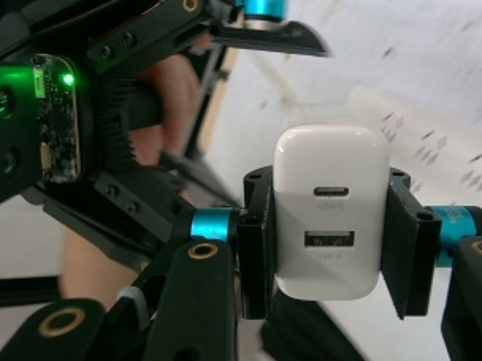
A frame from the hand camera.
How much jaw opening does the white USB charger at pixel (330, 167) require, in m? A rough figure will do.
About 0.03 m across.

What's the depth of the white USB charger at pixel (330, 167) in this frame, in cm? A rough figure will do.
9 cm, roughly.

